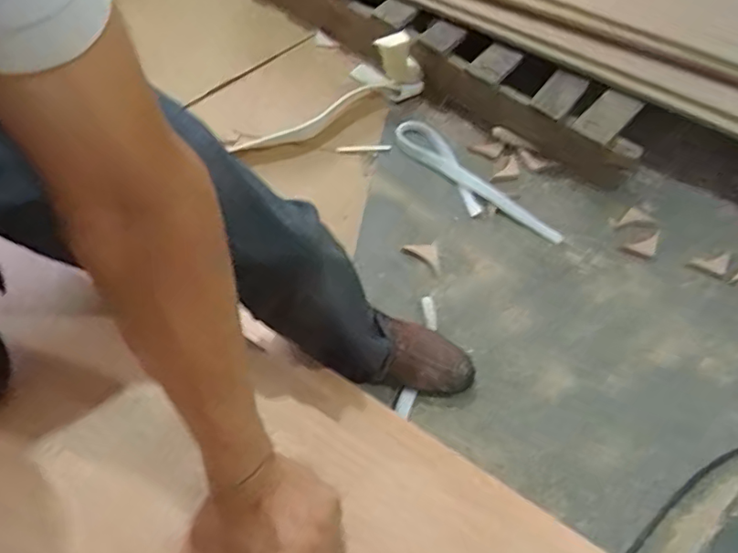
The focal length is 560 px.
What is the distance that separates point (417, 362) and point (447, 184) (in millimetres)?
431

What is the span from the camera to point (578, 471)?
2.853 feet

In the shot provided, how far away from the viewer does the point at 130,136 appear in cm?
24.5

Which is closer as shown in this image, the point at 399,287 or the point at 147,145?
the point at 147,145

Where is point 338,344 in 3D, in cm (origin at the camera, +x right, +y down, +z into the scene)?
(-4.2, 9.2, 76.2)

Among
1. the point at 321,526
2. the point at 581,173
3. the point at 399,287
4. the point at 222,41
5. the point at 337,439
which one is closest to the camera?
the point at 321,526

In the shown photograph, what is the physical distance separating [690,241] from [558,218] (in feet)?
0.801

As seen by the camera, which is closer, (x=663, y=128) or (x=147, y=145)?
(x=147, y=145)

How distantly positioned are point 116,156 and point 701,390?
1.009 metres

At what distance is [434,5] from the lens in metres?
1.224

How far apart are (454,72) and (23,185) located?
39.01 inches

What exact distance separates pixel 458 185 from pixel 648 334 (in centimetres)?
44.6

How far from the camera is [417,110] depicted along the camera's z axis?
1.260 metres

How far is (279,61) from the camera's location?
1.420 m

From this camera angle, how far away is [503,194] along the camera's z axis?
1.138 m

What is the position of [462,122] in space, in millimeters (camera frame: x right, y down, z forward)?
(205, -337, 1231)

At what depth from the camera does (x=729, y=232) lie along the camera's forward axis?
1.092 m

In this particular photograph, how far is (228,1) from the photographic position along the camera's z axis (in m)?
1.512

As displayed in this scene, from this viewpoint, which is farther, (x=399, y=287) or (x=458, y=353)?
(x=399, y=287)

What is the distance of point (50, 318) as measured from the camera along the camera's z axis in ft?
1.757

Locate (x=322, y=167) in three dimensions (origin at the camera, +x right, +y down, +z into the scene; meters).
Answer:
(-0.093, -0.220, 1.132)

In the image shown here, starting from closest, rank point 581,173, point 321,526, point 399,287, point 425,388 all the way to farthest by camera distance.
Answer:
point 321,526, point 425,388, point 399,287, point 581,173

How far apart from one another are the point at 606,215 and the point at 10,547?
107.8 centimetres
